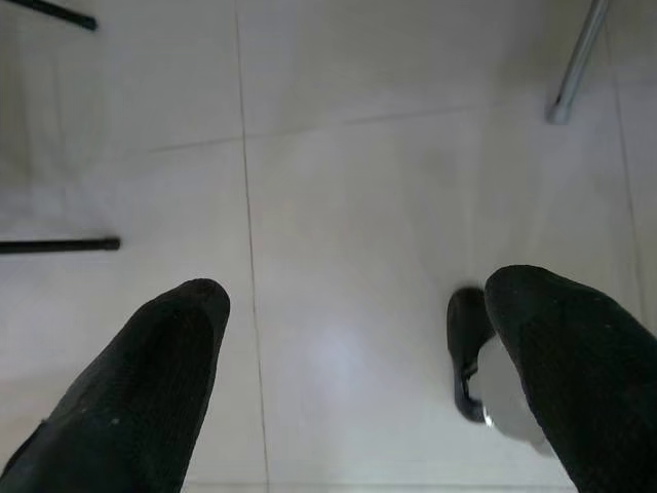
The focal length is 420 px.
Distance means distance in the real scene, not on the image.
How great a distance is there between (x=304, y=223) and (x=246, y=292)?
0.15 meters

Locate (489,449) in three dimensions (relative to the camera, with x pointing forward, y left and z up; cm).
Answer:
(61.0, -22.5, -29.1)

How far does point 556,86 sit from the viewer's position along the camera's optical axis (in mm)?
612

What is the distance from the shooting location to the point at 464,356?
590 mm

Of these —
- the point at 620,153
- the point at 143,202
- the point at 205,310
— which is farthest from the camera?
the point at 143,202

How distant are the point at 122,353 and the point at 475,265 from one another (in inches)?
23.84

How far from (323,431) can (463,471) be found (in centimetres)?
21.3

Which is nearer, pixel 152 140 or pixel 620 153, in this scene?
pixel 620 153

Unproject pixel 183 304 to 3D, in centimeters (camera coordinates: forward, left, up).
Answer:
(8.0, 2.8, -1.1)

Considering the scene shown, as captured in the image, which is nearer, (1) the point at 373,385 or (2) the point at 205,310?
(2) the point at 205,310

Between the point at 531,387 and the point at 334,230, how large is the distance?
0.59 meters

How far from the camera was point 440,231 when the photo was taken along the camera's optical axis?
63.0 centimetres

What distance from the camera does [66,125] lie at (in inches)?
33.71

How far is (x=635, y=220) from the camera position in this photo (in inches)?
23.16

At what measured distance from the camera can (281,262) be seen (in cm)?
68.4

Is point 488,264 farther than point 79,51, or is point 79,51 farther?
point 79,51

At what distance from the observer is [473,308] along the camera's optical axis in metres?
0.60

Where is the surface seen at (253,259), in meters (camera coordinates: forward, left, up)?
(0.697, 0.133, -0.018)

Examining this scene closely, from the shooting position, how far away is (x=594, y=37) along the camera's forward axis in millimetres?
543

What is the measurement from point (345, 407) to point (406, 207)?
322 mm

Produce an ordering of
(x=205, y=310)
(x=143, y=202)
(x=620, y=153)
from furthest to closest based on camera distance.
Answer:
1. (x=143, y=202)
2. (x=620, y=153)
3. (x=205, y=310)

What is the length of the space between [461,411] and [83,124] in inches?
34.66

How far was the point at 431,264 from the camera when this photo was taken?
0.63 metres
